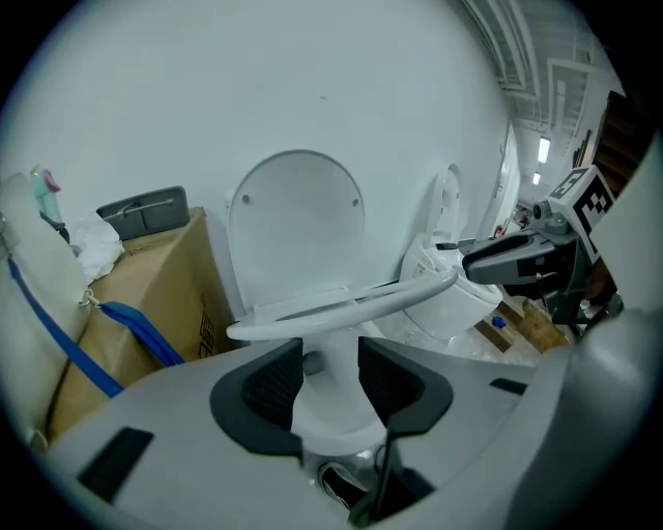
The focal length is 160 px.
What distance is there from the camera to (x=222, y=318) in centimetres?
48.4

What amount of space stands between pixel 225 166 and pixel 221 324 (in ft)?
1.705

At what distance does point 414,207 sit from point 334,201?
0.736m

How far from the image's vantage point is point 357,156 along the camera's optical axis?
567 millimetres

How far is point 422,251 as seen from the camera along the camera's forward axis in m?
0.880

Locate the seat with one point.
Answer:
(342,312)

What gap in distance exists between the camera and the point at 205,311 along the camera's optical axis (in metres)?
0.343

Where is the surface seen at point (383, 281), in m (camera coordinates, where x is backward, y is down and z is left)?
(-1.102, 0.129, -0.395)

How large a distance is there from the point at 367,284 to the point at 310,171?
2.759ft

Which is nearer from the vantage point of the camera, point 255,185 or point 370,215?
point 255,185

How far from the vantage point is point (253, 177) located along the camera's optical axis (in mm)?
279

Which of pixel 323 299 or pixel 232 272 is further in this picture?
pixel 232 272

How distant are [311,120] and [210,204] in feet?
1.452

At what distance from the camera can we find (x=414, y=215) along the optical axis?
910 mm

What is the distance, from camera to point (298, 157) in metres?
0.300

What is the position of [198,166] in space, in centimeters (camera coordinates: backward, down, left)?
(-35.0, -29.9, 40.2)

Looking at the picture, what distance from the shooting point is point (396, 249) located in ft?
3.235

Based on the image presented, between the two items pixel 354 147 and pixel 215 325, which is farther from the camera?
pixel 354 147
